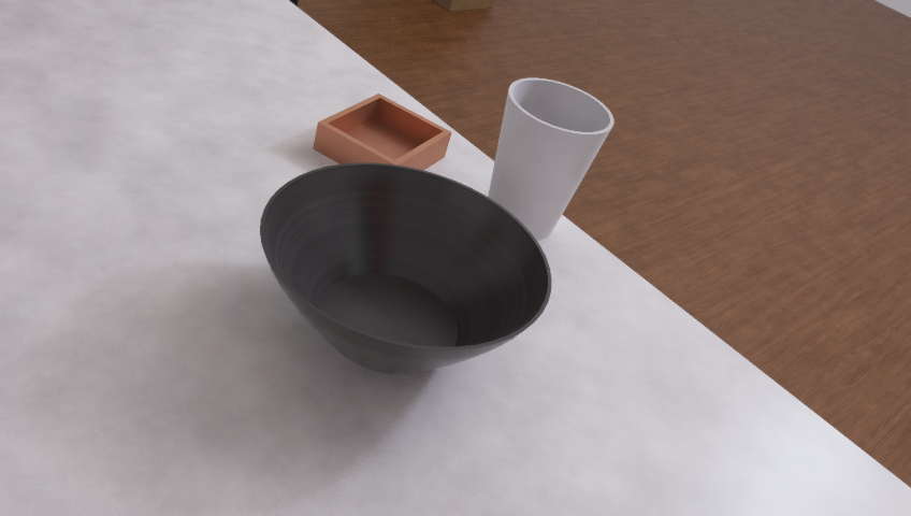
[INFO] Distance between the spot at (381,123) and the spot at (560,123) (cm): 16 cm
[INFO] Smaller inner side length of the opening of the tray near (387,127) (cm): 7 cm
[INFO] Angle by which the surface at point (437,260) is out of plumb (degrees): 38°
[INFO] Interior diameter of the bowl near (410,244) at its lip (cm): 17 cm
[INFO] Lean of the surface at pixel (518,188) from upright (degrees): 7°
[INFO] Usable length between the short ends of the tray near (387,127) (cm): 7 cm
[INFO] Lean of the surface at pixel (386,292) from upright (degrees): 90°
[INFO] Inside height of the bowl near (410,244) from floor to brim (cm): 6 cm
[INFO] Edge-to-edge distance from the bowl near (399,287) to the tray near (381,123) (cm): 8 cm
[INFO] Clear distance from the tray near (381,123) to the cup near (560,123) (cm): 6 cm
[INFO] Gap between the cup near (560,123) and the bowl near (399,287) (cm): 6 cm
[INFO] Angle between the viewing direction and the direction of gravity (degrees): 55°
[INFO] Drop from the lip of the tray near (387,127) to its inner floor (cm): 2 cm
